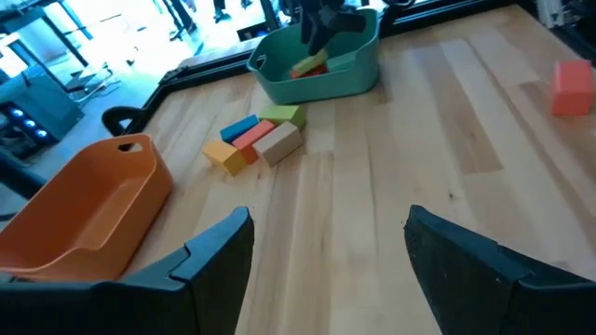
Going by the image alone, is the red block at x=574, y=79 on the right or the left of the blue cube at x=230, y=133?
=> right
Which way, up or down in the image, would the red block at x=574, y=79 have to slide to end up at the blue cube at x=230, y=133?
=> down
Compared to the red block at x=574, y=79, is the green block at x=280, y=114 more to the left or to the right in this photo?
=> left
